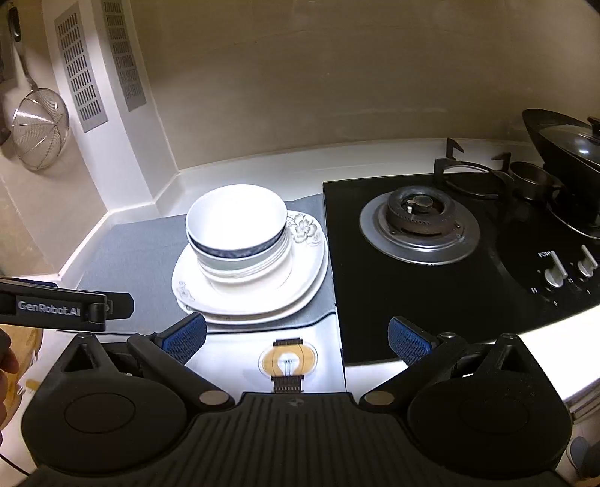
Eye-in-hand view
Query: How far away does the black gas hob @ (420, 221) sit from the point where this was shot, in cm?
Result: 39.1 centimetres or so.
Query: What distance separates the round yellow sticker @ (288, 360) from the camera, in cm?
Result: Roughly 29.2 centimetres.
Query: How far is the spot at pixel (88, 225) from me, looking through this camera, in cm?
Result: 49.1 centimetres, roughly.
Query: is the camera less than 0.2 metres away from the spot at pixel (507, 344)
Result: yep
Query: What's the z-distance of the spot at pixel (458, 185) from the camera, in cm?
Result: About 52.0 centimetres.
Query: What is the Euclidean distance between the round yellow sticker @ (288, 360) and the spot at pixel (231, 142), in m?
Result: I get 0.527 metres.
